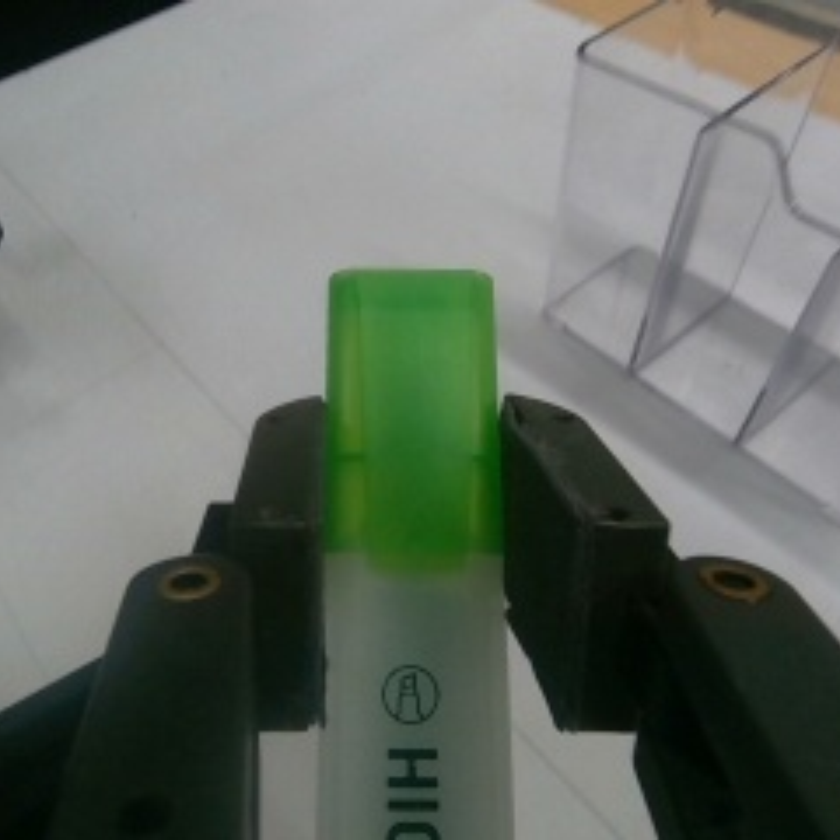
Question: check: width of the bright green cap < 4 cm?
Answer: yes

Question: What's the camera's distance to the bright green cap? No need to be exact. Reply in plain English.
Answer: The depth is 9 cm.

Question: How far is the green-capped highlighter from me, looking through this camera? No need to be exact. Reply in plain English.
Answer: About 8 cm.

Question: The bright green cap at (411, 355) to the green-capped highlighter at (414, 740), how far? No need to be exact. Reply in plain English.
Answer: Estimated: 4 cm.

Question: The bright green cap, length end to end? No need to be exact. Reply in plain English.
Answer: Estimated 4 cm.

